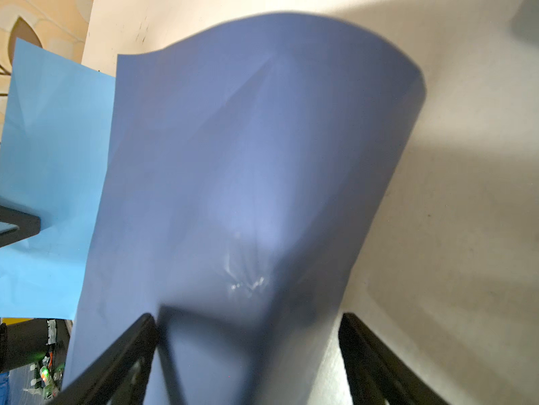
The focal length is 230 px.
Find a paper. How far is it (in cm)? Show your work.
Location: (51, 169)
Opposite edges: (28, 317), (68, 60)
Span in the image = sqrt((68 - 28)^2 + (317 - 60)^2) = 260 px
True span ≈ 23.7 cm
Distance = focal length * true span / span in the image = 230 * 23.7 / 260 = 21.0 cm
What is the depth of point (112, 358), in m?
0.07
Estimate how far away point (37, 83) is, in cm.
18.6
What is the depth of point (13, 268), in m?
0.22
